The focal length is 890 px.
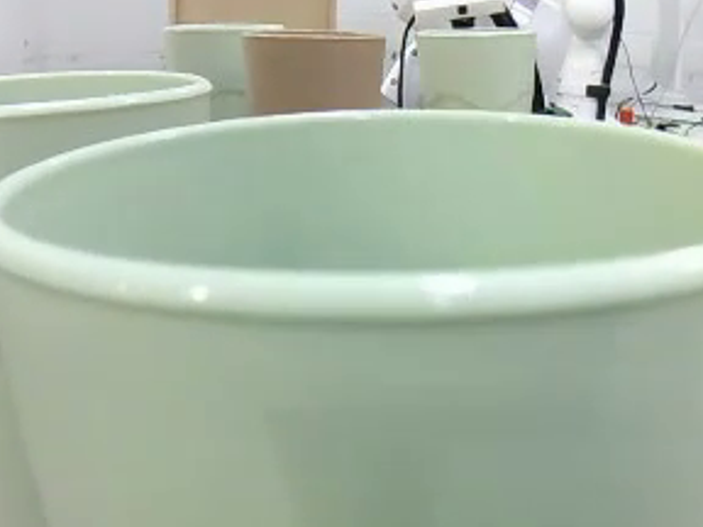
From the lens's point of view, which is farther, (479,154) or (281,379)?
(479,154)

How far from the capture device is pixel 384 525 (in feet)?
0.192

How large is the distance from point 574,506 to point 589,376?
0.034 ft

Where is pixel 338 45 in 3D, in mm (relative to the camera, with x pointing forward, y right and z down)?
(496, -7, -125)

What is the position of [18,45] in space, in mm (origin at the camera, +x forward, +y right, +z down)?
(3147, -1246, -857)

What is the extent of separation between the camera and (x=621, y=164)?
109mm

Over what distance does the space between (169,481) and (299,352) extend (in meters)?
0.015

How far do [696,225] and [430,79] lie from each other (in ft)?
1.786

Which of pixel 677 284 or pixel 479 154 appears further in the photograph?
pixel 479 154

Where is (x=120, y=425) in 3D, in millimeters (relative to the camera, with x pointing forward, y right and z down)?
(61, -16, 11)

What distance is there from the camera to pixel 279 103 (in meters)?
0.510

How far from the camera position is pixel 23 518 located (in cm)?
18.8

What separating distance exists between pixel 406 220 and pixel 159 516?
0.237 ft

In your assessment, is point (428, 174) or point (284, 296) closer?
point (284, 296)

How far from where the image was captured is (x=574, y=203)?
0.377ft

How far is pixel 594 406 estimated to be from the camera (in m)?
0.057

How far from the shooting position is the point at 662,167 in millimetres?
103

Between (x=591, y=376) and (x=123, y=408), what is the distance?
0.105 ft

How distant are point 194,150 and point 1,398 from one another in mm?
89

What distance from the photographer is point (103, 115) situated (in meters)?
0.161

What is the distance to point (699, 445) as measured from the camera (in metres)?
0.064
